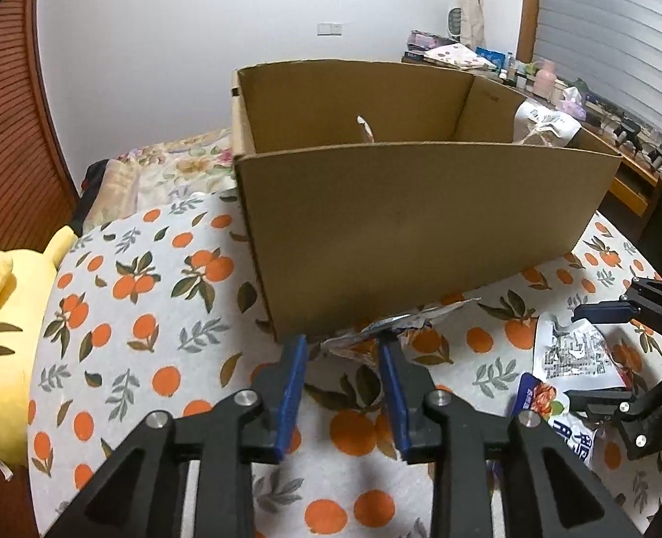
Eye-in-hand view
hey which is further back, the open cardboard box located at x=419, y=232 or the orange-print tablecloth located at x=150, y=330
The orange-print tablecloth.

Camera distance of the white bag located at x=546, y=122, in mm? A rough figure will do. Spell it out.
Two hundred six millimetres.

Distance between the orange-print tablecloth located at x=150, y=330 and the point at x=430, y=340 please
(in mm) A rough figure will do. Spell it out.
One hundred eighty-seven millimetres.

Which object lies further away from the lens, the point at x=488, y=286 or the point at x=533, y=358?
The point at x=488, y=286.

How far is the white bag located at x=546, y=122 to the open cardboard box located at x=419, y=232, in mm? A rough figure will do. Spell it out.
Two hundred thirteen millimetres.

